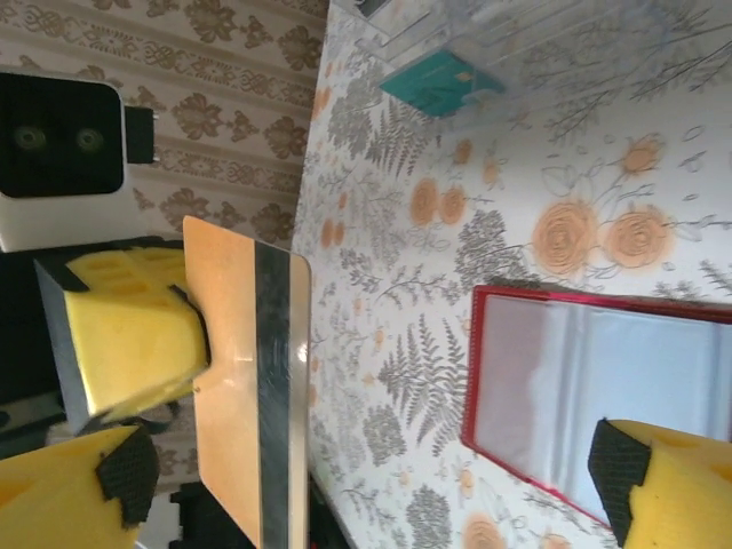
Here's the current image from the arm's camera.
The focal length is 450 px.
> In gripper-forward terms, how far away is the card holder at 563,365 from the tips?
The card holder at 563,365 is 4.4 inches ahead.
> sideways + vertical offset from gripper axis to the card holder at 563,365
It's 3.8 inches right and 2.5 inches down in the gripper's frame.
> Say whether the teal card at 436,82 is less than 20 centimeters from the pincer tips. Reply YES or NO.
NO
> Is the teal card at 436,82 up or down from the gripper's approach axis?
For pointing at the teal card at 436,82, the required vertical shift in the gripper's own frame is up.
